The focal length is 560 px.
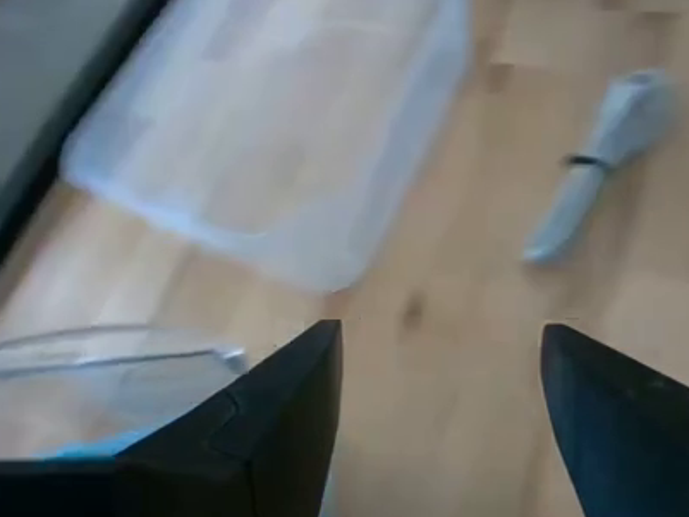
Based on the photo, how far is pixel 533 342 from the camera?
0.238 meters

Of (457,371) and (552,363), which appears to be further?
(457,371)

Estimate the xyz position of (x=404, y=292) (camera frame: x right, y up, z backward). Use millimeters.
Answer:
(30, -17, -270)

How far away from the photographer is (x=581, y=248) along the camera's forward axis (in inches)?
9.75

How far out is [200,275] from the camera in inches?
12.60

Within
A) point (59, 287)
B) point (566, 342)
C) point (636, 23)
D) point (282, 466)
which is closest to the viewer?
point (282, 466)

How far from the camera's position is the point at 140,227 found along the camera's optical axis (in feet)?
1.160

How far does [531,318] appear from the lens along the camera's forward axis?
243 mm

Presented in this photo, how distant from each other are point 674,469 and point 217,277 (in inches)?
10.87

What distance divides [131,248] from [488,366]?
226mm

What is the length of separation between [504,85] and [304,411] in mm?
269

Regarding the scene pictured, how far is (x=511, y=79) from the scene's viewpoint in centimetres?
30.3

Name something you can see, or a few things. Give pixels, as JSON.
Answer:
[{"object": "bundled cable", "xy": [603, 158]}]

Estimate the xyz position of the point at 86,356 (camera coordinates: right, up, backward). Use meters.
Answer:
(-0.143, -0.055, -0.323)

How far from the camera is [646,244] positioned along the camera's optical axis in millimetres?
238

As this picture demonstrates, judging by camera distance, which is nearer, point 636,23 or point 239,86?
point 636,23

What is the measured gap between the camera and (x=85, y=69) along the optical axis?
42.5cm

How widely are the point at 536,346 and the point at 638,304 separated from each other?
4.7 cm
